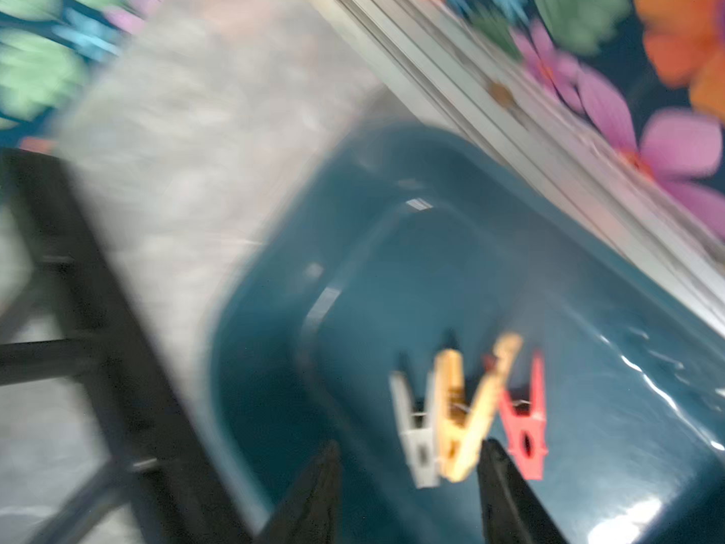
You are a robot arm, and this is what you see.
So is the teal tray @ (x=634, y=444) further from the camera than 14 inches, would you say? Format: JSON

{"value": false}

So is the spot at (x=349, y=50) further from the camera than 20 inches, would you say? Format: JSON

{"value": false}

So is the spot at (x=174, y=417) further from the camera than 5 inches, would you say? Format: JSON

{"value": true}

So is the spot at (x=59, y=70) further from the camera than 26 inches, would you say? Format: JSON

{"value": false}

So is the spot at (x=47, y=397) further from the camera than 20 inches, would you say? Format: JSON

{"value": false}

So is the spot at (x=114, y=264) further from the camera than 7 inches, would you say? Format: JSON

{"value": true}

